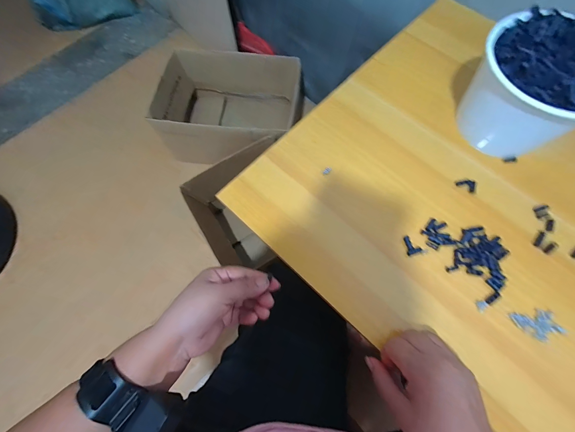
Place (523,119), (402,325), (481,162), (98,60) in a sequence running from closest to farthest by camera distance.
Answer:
(402,325)
(523,119)
(481,162)
(98,60)

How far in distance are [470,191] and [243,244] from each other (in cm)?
63.0

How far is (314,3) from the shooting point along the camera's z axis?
2.482 ft

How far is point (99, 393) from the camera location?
0.764ft

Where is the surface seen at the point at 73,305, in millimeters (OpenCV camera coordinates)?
(-793, 331, 1011)

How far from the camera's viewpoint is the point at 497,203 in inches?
14.73

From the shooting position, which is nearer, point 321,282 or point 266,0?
point 321,282

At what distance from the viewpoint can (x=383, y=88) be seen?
47.2 centimetres

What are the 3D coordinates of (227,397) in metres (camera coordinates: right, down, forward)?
(-0.084, 0.255, 0.383)

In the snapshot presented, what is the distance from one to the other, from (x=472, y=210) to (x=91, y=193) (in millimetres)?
1348

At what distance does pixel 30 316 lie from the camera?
91.6 cm

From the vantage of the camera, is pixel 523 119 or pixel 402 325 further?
pixel 523 119

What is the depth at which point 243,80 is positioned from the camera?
2.989ft

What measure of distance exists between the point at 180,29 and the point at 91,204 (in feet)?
2.901

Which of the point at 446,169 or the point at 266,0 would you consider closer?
the point at 446,169

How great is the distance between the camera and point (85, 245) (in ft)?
3.517

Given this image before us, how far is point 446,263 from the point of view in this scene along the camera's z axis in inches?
13.68

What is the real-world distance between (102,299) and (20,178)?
1.816ft

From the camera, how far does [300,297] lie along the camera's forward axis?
44.5cm

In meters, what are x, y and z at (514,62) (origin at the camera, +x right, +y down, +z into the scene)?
(0.270, -0.182, 0.323)

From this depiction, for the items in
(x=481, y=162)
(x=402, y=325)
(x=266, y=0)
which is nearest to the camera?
(x=402, y=325)

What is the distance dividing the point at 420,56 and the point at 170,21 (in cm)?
123.9

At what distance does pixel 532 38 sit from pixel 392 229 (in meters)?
0.287
